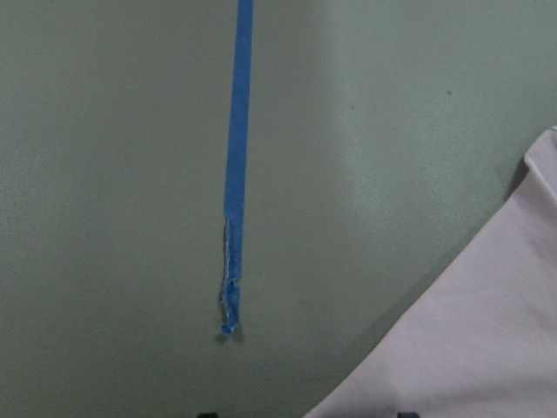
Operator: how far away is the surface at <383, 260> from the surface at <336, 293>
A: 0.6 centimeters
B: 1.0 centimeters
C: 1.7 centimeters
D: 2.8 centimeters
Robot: D
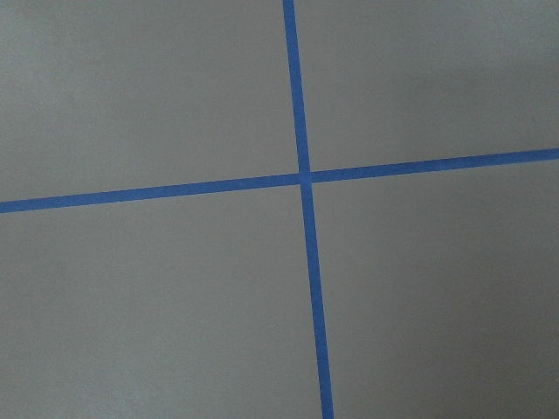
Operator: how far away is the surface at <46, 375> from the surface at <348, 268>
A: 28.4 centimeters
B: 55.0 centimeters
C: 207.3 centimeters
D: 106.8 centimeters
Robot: A
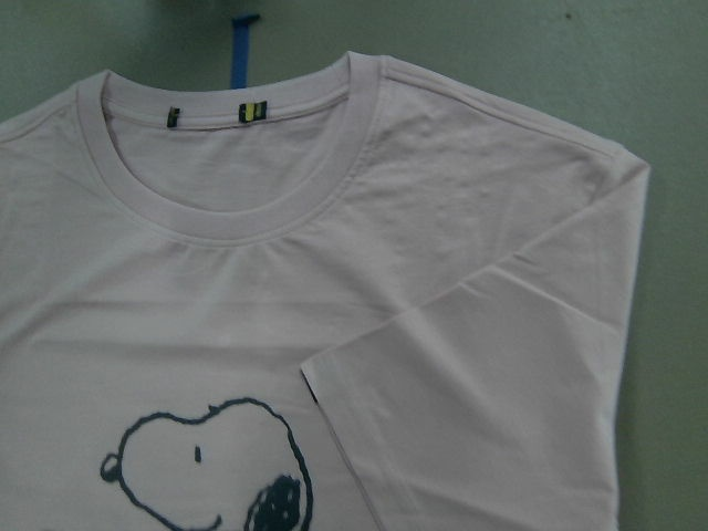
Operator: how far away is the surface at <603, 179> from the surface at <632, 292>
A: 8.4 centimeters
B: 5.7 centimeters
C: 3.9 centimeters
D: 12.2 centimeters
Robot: B
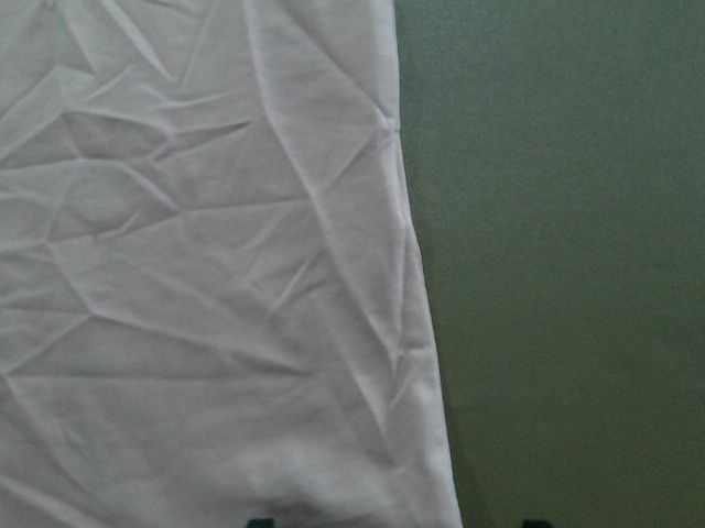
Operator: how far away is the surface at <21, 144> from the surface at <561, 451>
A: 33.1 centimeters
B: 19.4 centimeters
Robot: B
